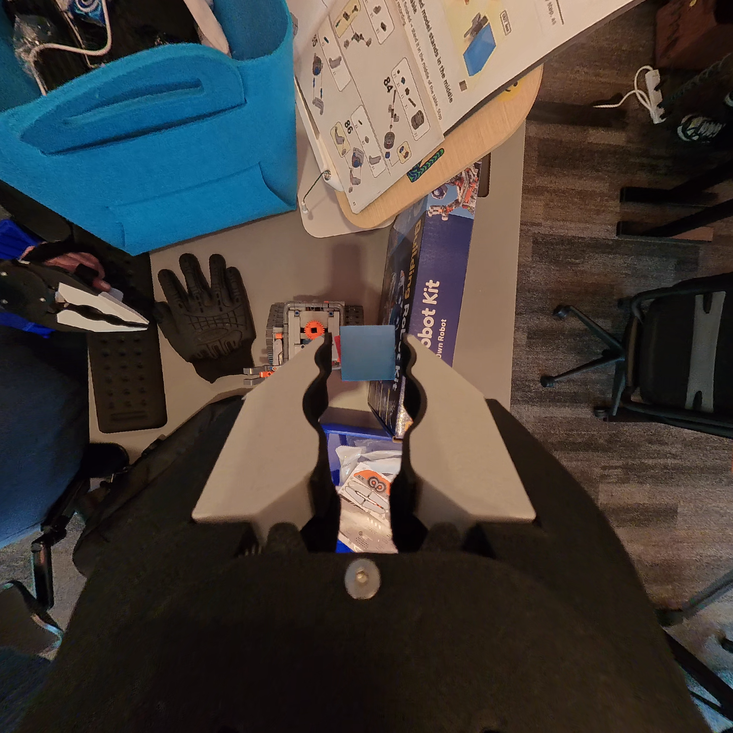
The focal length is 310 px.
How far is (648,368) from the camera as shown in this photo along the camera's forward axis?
48.04 inches

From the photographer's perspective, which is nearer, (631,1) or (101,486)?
(631,1)

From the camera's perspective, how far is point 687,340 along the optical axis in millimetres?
1093

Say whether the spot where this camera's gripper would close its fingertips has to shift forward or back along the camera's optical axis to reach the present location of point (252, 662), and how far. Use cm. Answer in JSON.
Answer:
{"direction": "back", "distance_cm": 11.1}

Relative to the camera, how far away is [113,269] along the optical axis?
19.73 inches

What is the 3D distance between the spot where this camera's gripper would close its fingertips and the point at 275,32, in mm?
397

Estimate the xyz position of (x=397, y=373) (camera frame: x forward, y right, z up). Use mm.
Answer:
(362, 36, -8)

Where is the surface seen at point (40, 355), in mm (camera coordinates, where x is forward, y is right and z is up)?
(484, -513, 17)

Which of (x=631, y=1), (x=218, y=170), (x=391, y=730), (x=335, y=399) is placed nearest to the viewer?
(x=391, y=730)

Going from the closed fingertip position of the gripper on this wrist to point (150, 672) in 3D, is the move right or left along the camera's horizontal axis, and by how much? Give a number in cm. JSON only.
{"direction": "left", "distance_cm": 2.9}

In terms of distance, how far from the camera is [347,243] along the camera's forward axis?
0.55 m

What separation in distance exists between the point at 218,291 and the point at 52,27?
39.4 centimetres

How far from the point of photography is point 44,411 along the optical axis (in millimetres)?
471

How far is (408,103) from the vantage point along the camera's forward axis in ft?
1.00

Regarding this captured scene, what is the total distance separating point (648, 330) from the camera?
122.7 centimetres

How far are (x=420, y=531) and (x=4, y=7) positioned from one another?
0.97m

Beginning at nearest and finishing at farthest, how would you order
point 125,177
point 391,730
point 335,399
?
point 391,730 → point 125,177 → point 335,399

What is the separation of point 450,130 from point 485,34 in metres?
0.07

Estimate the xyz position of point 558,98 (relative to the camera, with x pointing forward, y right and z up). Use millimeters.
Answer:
(1649, 1028, 1436)

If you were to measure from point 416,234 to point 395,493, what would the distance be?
0.37 meters

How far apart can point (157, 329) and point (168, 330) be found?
0.113 ft

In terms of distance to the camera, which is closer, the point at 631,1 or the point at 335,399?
the point at 631,1

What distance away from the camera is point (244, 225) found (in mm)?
535

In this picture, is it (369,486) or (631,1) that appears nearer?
(631,1)

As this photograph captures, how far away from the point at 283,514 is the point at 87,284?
20.24 inches

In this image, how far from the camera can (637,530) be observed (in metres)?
1.82

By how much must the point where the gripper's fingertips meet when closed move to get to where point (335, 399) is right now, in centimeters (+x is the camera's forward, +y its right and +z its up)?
(41.5, -5.7, -7.6)
